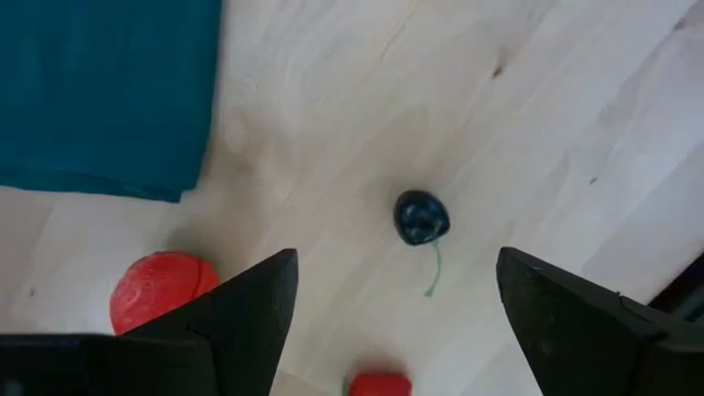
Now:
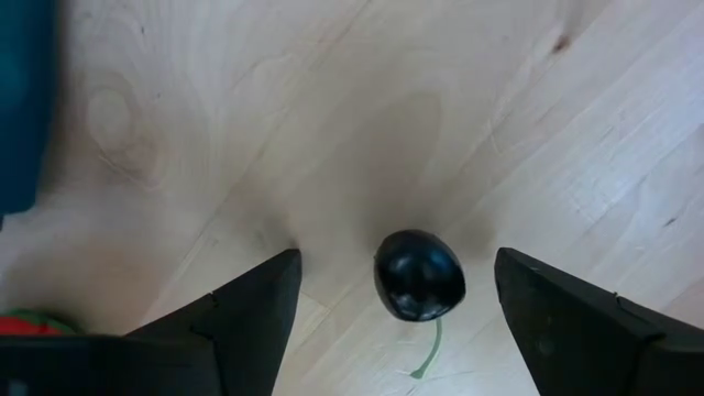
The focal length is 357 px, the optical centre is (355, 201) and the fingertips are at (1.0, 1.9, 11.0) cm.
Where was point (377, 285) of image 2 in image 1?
[395, 225]
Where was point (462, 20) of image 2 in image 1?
[436, 63]
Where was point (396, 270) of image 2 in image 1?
[406, 213]
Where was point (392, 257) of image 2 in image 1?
[403, 207]
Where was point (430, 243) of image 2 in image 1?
[427, 197]
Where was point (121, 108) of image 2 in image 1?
[242, 129]
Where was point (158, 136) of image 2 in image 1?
[262, 143]
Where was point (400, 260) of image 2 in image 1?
[409, 207]
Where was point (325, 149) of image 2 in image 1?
[358, 143]
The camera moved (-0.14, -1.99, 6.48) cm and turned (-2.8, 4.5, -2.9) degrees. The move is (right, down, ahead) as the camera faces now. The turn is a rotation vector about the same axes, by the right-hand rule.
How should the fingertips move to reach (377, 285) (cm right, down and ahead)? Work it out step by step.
In image 1: (395, 225)
Lens distortion: small
Corrected for the turn = (395, 225) rotated by (2.8, -4.5, 2.9) degrees = (366, 209)
Parallax in y = 209 - 285 = -76 px
Pixels from centre = 209 - 201 = 8 px
Depth = (focal length * move down - pixels from centre * move ahead) / parallax = (357 * (-1.99) - 8 * 6.48) / (-76) = (-710.43 - 51.84) / (-76) = -762.27 / (-76) = 10.0 cm
Right of the camera = (x - centre x) * depth / focal length = (377 - 355) * 10.0 / 357 = 0.6 cm
Down from the camera = (y - centre y) * depth / focal length = (285 - 201) * 10.0 / 357 = 2.4 cm
Offset = (right, down, depth) - fingertips = (0.6, 2.4, 10.0) - (1.0, 1.9, 11.0) = (-0.4, 0.5, -1.0) cm
Between the fingers? yes
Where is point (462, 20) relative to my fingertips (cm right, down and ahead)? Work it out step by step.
In image 1: (436, 63)
Lens distortion: small
Corrected for the turn = (436, 63) rotated by (2.8, -4.5, 2.9) degrees = (416, 49)
Parallax in x = 416 - 462 = -46 px
Pixels from centre = 416 - 355 = 61 px
Depth = (focal length * move right - pixels from centre * move ahead) / parallax = (357 * (-0.14) - 61 * 6.48) / (-46) = (-49.98 - 395.28) / (-46) = -445.26 / (-46) = 9.7 cm
Right of the camera = (x - centre x) * depth / focal length = (462 - 355) * 9.7 / 357 = 2.9 cm
Down from the camera = (y - centre y) * depth / focal length = (20 - 201) * 9.7 / 357 = -4.9 cm
Offset = (right, down, depth) - fingertips = (2.9, -4.9, 9.7) - (1.0, 1.9, 11.0) = (1.9, -6.8, -1.3) cm
Between the fingers? no
